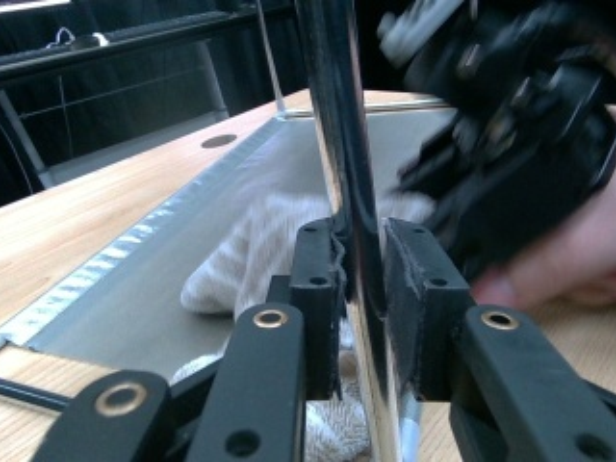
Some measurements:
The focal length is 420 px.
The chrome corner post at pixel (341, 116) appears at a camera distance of 0.08 m.
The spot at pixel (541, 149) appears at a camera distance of 0.14 m.
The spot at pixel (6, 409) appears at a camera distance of 0.22 m.
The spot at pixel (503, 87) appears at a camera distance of 0.14 m.
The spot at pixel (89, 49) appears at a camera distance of 1.18 m.
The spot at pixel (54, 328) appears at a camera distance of 0.28 m.
